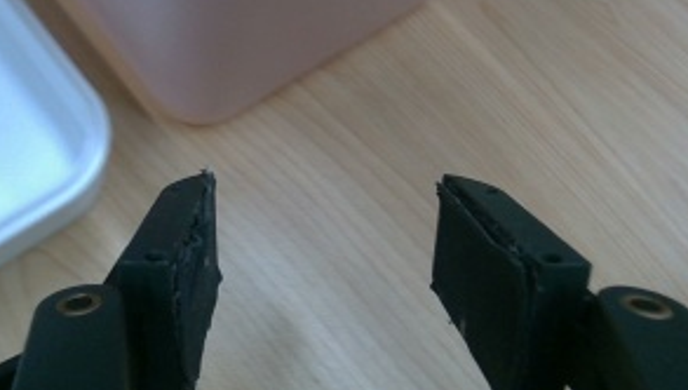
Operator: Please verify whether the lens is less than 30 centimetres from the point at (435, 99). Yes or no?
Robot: yes
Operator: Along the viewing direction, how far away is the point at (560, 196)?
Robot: about 22.1 centimetres
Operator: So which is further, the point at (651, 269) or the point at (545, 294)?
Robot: the point at (651, 269)
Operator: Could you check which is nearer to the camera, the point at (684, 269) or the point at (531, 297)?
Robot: the point at (531, 297)
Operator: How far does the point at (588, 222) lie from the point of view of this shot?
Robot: about 22.0 centimetres
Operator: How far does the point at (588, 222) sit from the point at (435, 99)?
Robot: about 7.9 centimetres
